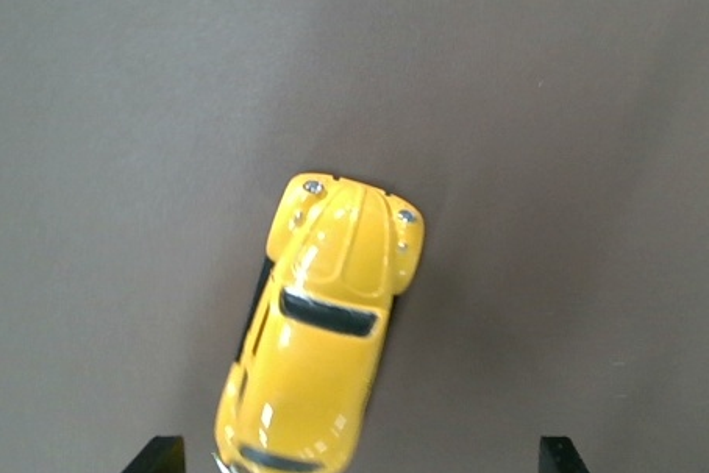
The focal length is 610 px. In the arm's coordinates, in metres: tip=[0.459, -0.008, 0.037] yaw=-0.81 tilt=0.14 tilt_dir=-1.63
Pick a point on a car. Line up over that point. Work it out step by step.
Car: at (319, 337)
Spot straight below the gripper: (361, 412)
Error right in the picture ≈ -0.011 m
Error up in the picture ≈ 0.026 m
Picture right, in the arm's axes = (cos(yaw), sin(yaw)) = (cos(-0.81), sin(-0.81)) = (0.689, -0.724)
Picture up, in the arm's axes = (-sin(yaw), cos(yaw)) = (0.724, 0.689)
Move = error right · picture right + error up · picture up = -0.011 · (0.689, -0.724) + 0.026 · (0.724, 0.689) = (0.011, 0.026) m
New position = tip + move = (0.459, -0.008) + (0.011, 0.026) = (0.470, 0.018) m
Length of the move = √(0.011² + 0.026²) = 0.028 m
Lined up already (within 0.02 m)? 0.028 ≥ 0.02, so no
